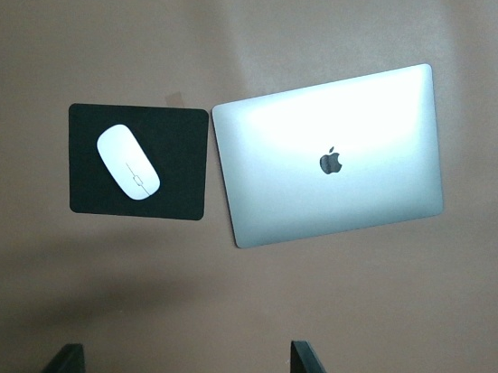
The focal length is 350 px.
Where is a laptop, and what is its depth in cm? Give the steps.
Pixel: (333, 157)
Opposite edges: (223, 176), (436, 138)
Apparent size = √((436 - 223)² + (176 - 138)²) = 216 px
Physical size ≈ 30.3 cm
Distance = focal length × physical size / apparent size = 350 × 30.3 / 216 = 49.1 cm
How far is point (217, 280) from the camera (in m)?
0.543
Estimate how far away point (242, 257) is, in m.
0.534
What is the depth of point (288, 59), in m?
0.482
